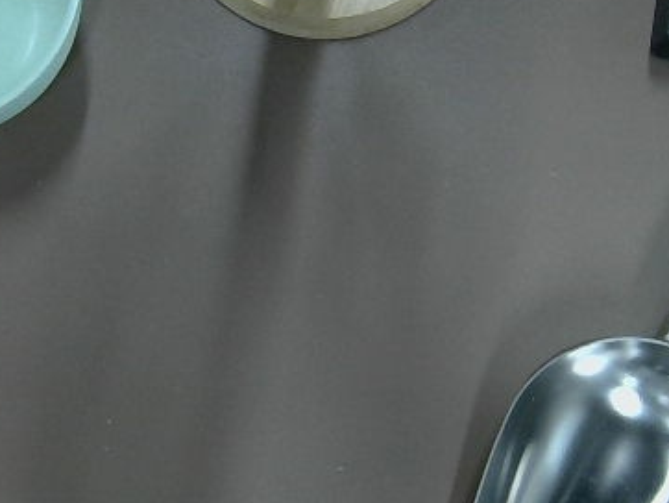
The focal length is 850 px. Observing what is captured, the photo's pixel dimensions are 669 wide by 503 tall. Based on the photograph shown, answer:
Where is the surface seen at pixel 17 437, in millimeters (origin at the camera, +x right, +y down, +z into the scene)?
(-143, 84, 369)

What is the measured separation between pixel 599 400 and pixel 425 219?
10.9cm

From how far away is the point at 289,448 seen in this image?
0.378 metres

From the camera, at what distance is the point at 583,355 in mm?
374

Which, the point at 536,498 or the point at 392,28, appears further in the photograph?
the point at 392,28

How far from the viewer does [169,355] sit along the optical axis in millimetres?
381

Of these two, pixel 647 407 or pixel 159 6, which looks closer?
pixel 647 407

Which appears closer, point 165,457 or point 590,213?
point 165,457

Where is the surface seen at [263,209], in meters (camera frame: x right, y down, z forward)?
(-0.033, -0.019, 0.396)

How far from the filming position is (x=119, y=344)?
38.0 cm

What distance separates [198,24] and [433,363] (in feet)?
0.632

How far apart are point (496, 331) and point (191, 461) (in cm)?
14.9

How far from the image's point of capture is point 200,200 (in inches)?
15.55

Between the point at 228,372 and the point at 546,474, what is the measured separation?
0.142 m

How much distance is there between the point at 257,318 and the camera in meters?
0.387

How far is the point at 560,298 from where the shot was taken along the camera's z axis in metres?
0.399

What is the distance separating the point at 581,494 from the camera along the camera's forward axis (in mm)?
361

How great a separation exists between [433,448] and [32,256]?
0.665ft

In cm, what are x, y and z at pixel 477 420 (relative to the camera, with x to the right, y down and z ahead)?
(6.4, 7.6, 38.7)

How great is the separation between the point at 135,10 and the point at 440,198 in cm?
16.9

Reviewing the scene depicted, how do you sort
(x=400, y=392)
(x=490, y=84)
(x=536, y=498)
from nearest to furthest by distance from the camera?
(x=536, y=498), (x=400, y=392), (x=490, y=84)

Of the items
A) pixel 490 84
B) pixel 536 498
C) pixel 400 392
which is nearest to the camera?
pixel 536 498

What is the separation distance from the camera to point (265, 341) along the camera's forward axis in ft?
1.265
